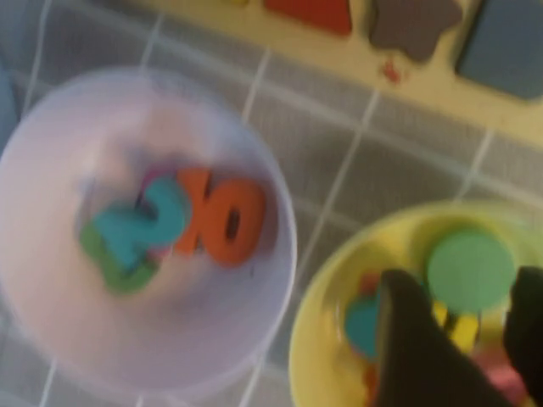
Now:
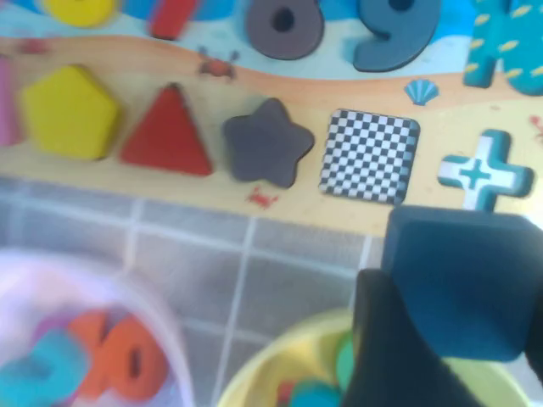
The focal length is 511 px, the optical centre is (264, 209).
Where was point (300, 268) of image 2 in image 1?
[408, 156]
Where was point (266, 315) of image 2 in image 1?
[363, 198]
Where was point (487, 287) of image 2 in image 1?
out of view
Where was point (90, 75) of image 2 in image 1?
out of view
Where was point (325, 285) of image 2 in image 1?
[430, 177]
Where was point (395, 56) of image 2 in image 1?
out of view
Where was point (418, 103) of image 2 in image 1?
out of view
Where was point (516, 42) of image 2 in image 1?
out of view
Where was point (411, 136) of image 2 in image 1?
out of view
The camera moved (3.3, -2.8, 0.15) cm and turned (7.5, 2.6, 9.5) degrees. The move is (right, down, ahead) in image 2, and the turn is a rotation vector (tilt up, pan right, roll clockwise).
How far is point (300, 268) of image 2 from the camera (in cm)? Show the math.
Match in image 1: (408, 156)
Lens distortion: small
Without the rotation = (408, 156) rotated by (-7.5, -2.6, -9.5) degrees = (377, 202)
Disparity in x = 377 - 300 = 77 px
Pixels from centre = 377 - 264 = 113 px
Depth = (focal length × move right - pixels from centre × move ahead) / disparity = (511 × 3.3 - 113 × 0.15) / 77 = (1686.3 - 16.95) / 77 = 1669.35 / 77 = 21.7 cm
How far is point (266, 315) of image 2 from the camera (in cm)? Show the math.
Match in image 1: (363, 198)
Lens distortion: small
Without the rotation = (363, 198) rotated by (-7.5, -2.6, -9.5) degrees = (342, 250)
Disparity in x = 342 - 266 = 76 px
Pixels from centre = 342 - 264 = 78 px
Depth = (focal length × move right - pixels from centre × move ahead) / disparity = (511 × 3.3 - 78 × 0.15) / 76 = (1686.3 - 11.7) / 76 = 1674.6 / 76 = 22.0 cm
